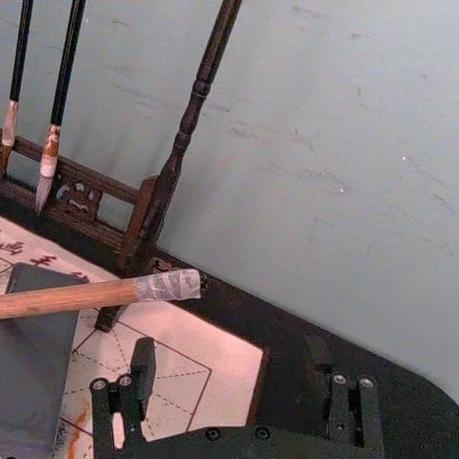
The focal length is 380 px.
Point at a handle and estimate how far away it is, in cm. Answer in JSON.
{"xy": [180, 284], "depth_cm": 18.5}
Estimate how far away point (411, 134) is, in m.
0.347
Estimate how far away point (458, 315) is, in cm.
39.4
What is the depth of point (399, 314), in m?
0.411
